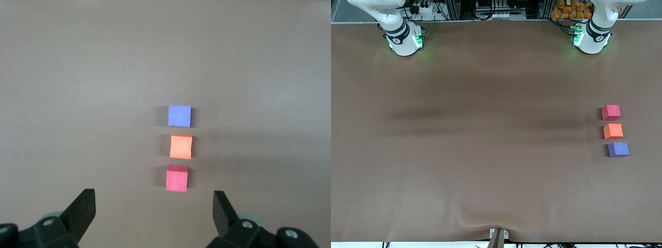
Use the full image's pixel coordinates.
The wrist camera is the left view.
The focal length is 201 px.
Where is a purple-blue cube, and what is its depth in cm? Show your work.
Pixel: (178, 115)
Edge pixels: (168, 115), (191, 116)
Apparent span = sqrt((191 - 168)^2 + (116 - 115)^2) = 23 px
Actual span: about 6.3 cm
Distance = focal length * actual span / apparent span = 201 * 6.3 / 23 = 55.1 cm
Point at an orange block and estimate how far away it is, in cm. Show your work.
Pixel: (181, 147)
Edge pixels: (180, 158), (182, 134)
Apparent span = sqrt((182 - 180)^2 + (158 - 134)^2) = 24 px
Actual span: about 6.8 cm
Distance = focal length * actual span / apparent span = 201 * 6.8 / 24 = 56.9 cm
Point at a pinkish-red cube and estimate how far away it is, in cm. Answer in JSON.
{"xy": [177, 179], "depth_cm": 57.8}
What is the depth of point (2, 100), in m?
0.65
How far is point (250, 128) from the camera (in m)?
0.61
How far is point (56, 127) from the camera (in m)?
0.65
